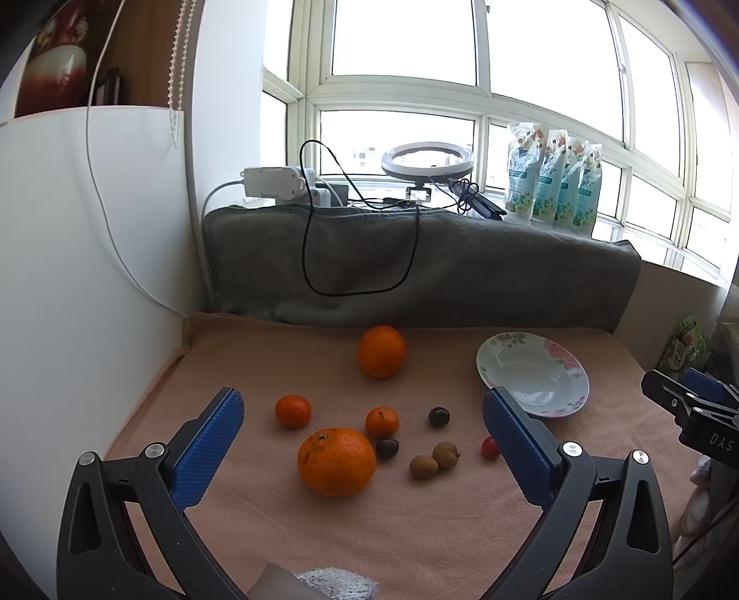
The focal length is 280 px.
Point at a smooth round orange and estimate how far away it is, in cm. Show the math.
Location: (382, 351)
Edge pixels: (382, 325), (382, 379)
Span in pixels = 379 - 325 = 54 px
Physical span ~ 7.1 cm
Distance = focal length * physical span / span in pixels = 280 * 7.1 / 54 = 36.8 cm
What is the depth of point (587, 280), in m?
0.395
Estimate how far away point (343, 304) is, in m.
0.432
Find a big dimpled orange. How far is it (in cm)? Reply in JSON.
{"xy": [336, 462], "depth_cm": 21.0}
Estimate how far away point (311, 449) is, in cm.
22.5
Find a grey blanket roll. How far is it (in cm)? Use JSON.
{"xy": [462, 277], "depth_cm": 39.5}
